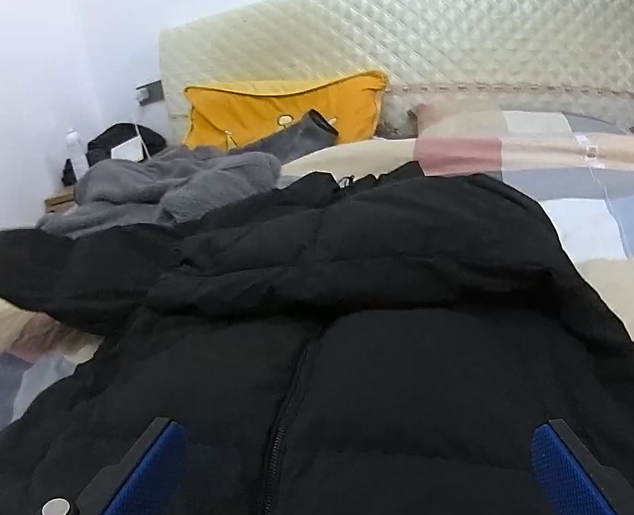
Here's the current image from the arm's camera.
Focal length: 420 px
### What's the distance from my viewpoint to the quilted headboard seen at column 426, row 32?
1.062m

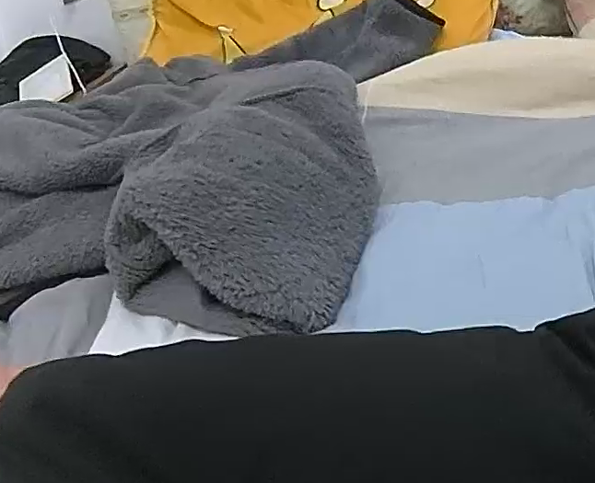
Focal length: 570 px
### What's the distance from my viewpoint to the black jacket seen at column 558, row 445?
0.098m

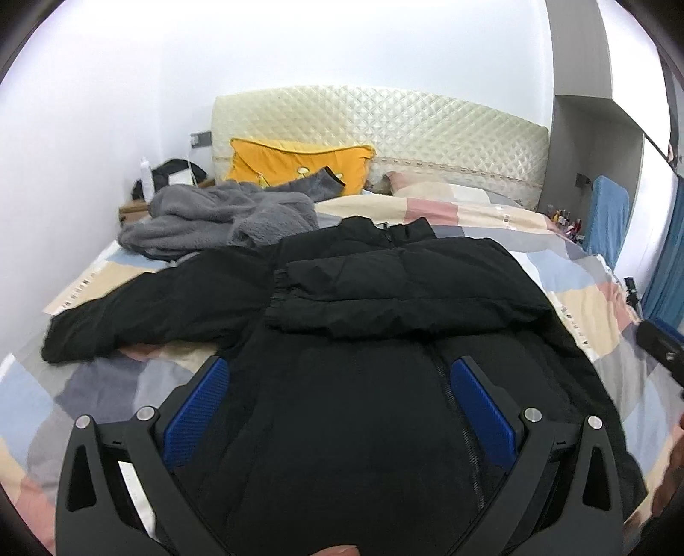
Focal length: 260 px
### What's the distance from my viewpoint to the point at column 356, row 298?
0.335m

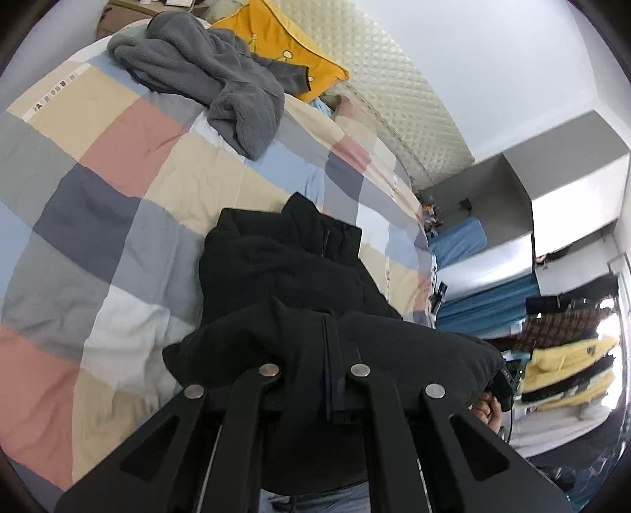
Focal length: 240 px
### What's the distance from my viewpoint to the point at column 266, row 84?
0.566m

